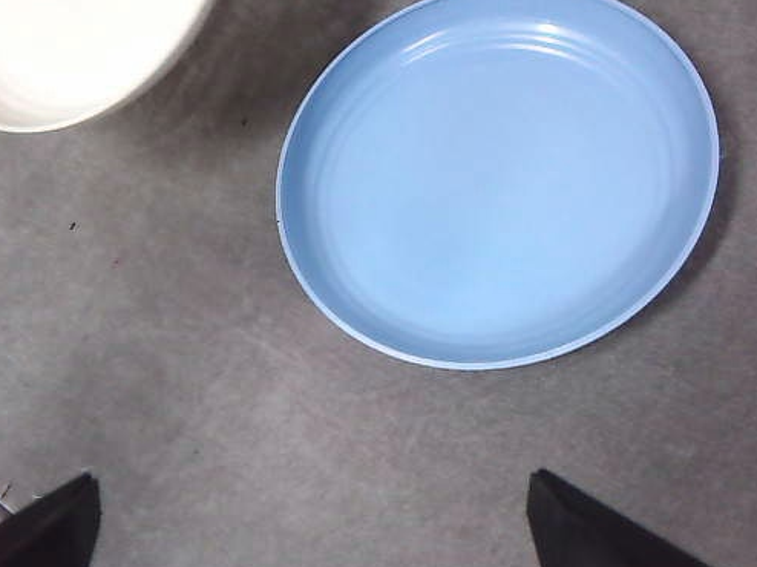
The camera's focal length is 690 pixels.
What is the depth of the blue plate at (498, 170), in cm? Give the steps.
Real size ≈ 19.9 cm
Opposite edges: (278, 176), (719, 176)
Size in pixels = 719 - 278 = 441 px
Distance = focal length · real size / size in pixels = 690 · 19.9 / 441 = 31.1 cm
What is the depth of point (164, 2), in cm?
38.1
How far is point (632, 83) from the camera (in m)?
0.327
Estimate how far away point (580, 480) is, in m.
0.293
